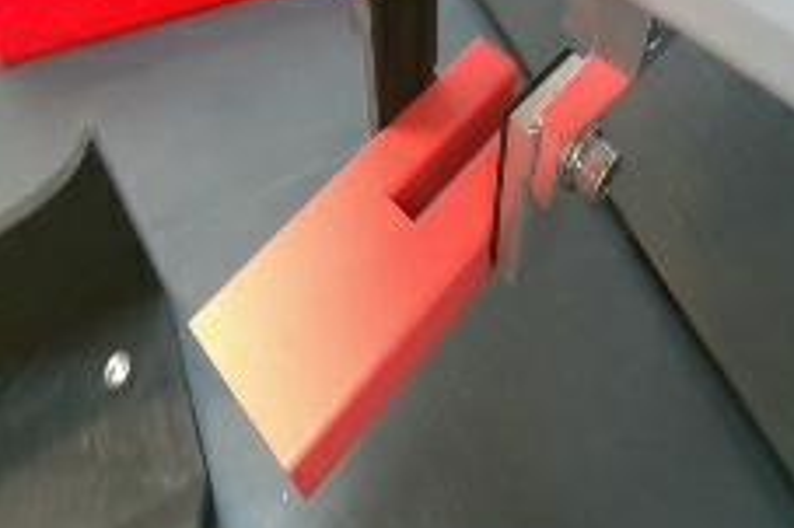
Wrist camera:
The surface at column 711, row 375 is 0.000 m above the table.
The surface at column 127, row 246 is 0.034 m above the table.
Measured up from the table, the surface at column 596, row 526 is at 0.000 m.
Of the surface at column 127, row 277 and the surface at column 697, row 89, the surface at column 127, row 277 is lower.
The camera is 0.210 m above the table.
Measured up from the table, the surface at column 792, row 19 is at 0.174 m.
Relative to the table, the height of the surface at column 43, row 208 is 0.061 m.
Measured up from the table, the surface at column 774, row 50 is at 0.171 m.
